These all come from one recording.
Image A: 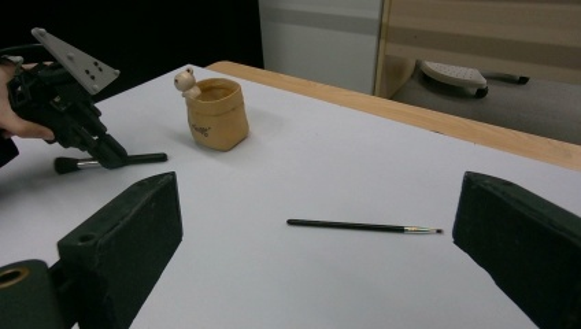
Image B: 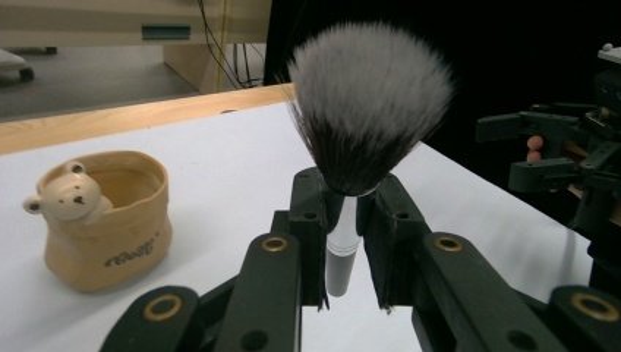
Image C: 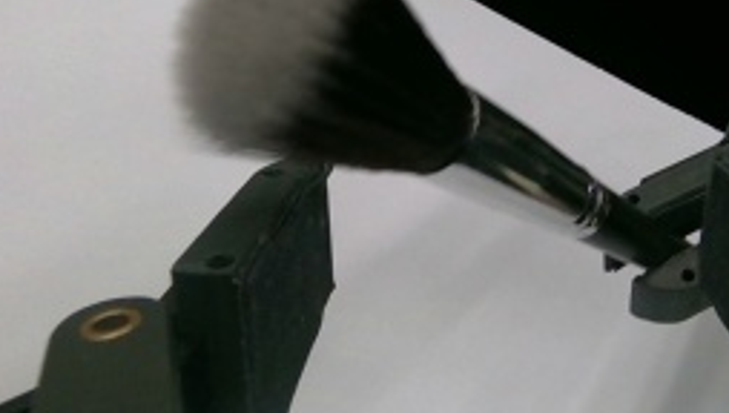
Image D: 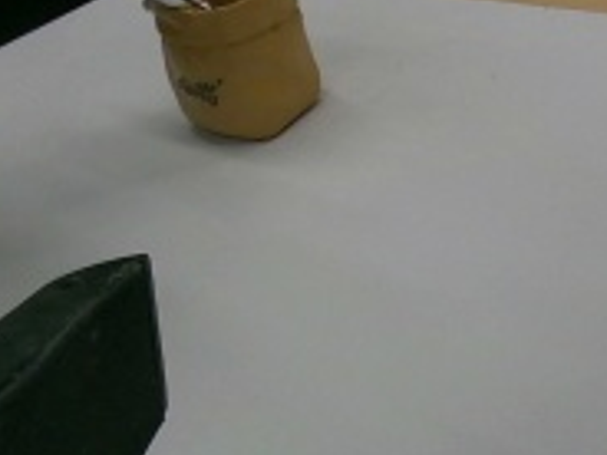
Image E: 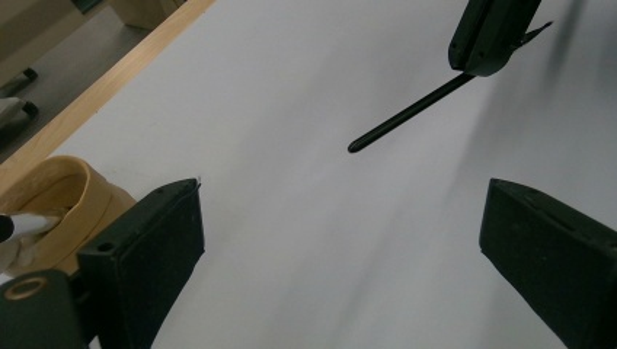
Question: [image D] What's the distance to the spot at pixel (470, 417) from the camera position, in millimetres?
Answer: about 229 mm

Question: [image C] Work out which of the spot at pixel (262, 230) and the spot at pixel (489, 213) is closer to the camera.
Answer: the spot at pixel (262, 230)

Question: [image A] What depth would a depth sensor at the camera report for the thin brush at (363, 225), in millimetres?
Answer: about 294 mm

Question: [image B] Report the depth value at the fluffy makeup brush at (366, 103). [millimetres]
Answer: about 67 mm

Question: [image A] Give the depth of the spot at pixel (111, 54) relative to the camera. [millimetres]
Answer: about 1167 mm

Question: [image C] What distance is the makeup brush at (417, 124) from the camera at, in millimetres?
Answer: about 63 mm

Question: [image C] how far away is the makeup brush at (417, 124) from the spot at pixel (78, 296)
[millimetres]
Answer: about 204 mm

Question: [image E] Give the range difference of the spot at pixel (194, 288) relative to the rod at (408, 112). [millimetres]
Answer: about 64 mm

